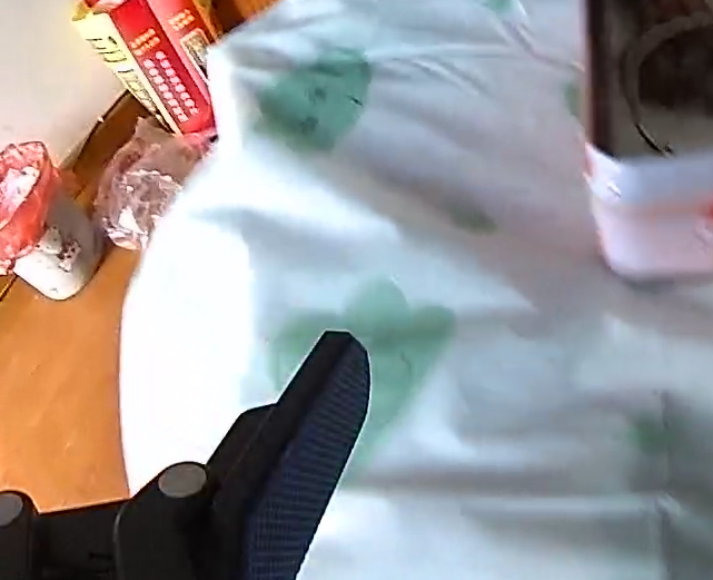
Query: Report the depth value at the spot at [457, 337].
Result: 177 mm
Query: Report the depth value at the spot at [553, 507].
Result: 146 mm
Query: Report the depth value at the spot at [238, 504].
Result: 82 mm
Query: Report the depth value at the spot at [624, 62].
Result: 194 mm
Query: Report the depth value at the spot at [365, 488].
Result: 164 mm
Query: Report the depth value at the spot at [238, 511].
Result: 81 mm
